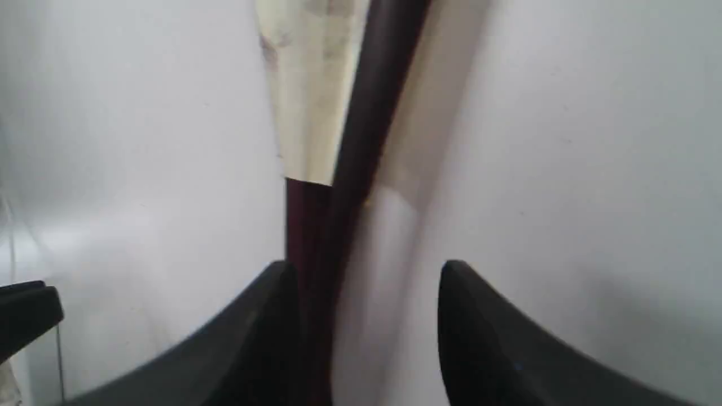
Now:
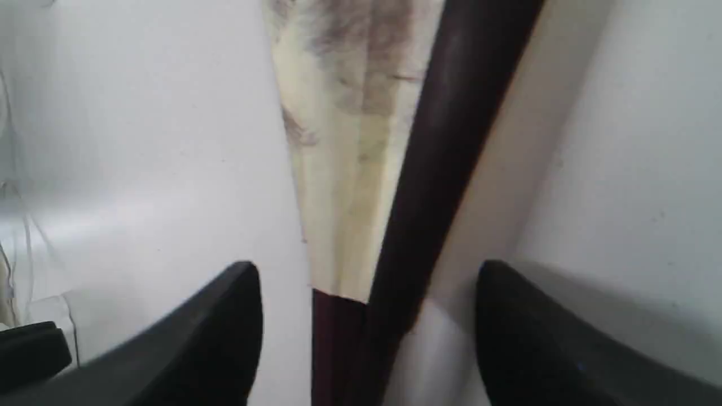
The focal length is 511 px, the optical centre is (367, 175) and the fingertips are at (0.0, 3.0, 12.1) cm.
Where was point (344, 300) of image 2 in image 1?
[312, 185]
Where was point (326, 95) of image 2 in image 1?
[297, 0]
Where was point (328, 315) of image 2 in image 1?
[299, 199]
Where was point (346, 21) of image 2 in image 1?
out of view
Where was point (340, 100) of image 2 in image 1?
[309, 3]
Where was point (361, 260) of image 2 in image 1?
[326, 148]
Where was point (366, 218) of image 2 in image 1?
[330, 109]
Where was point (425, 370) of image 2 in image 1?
[383, 262]
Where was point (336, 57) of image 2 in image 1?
out of view
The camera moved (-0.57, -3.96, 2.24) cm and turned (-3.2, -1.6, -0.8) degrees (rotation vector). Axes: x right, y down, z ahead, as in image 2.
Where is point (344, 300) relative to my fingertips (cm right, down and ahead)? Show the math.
In image 1: (312, 185)
Lens distortion: small
Corrected for the turn = (312, 185) rotated by (3.2, 1.6, 0.8) degrees = (326, 156)
Disparity in y = 156 - 300 = -144 px
Pixels from centre = 156 - 175 = -19 px
Depth = (focal length × move down - pixels from centre × move ahead) / disparity = (511 × (-3.96) - (-19) × 2.24) / (-144) = (-2023.56 - (-42.56)) / (-144) = -1981 / (-144) = 13.8 cm
Right of the camera = (x - centre x) × depth / focal length = (344 - 367) × 13.8 / 511 = -0.6 cm
Down from the camera = (y - centre y) × depth / focal length = (300 - 175) × 13.8 / 511 = 3.4 cm
From the fingertips = (right, down, depth) - fingertips = (-0.6, 3.4, 13.8) - (0.0, 3.0, 12.1) = (-0.6, 0.4, 1.7) cm
Between the fingers? maybe
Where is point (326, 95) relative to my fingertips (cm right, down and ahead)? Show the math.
In image 1: (297, 0)
Lens distortion: small
Corrected for the turn = (297, 0) rotated by (3.2, 1.6, 0.8) degrees = (313, -33)
Disparity in y = -33 - 95 = -128 px
Pixels from centre = -33 - 175 = -208 px
Depth = (focal length × move down - pixels from centre × move ahead) / disparity = (511 × (-3.96) - (-208) × 2.24) / (-128) = (-2023.56 - (-465.92)) / (-128) = -1557.64 / (-128) = 12.2 cm
Right of the camera = (x - centre x) × depth / focal length = (326 - 367) × 12.2 / 511 = -1.0 cm
Down from the camera = (y - centre y) × depth / focal length = (95 - 175) × 12.2 / 511 = -1.9 cm
From the fingertips = (right, down, depth) - fingertips = (-1.0, -1.9, 12.2) - (0.0, 3.0, 12.1) = (-1.0, -4.9, 0.1) cm
Between the fingers? no
